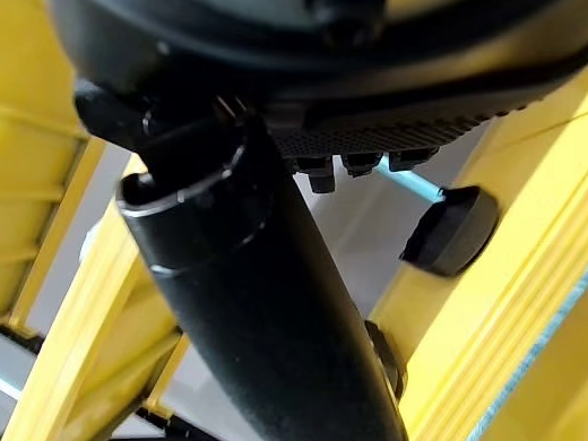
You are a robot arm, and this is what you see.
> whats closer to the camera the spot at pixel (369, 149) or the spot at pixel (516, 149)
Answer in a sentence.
The spot at pixel (369, 149) sits closer.
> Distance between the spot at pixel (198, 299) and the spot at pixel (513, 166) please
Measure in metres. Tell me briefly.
0.546 metres or so.
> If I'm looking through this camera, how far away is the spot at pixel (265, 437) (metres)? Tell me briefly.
Depth: 0.078 metres.
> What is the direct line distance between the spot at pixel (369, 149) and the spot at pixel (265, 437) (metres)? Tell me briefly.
Around 0.075 metres, point to point.
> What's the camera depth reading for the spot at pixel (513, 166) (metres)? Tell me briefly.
0.482 metres from the camera.
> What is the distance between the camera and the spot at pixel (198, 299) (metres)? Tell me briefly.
Estimated at 0.062 metres.
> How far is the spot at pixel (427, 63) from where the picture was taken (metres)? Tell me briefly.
Around 0.051 metres.
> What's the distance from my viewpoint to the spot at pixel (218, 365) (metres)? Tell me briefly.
Estimated at 0.068 metres.
